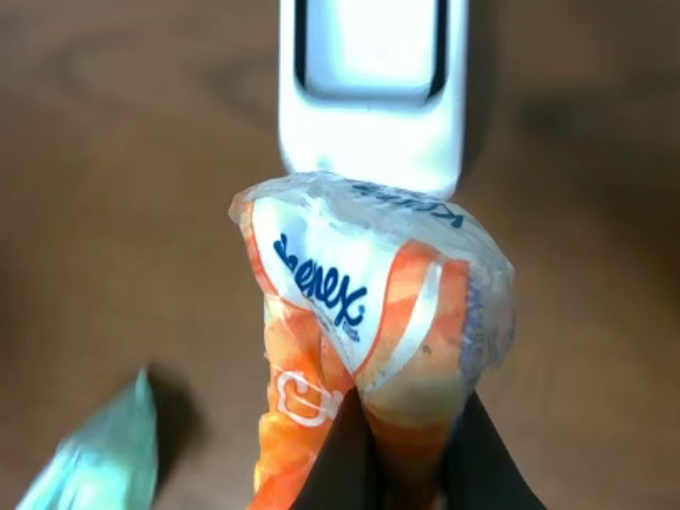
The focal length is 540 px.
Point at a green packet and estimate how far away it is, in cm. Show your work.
Position in the image: (89, 497)
Edge pixels: (60, 444), (150, 508)
Apparent span = √((150 - 60)² + (508 - 444)²) = 110 px
Physical span ≈ 5.2 cm
Depth = focal length · physical span / apparent span = 540 · 5.2 / 110 = 25.5 cm
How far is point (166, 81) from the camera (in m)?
0.34
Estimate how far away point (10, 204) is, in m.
0.33
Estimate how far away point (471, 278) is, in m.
0.07
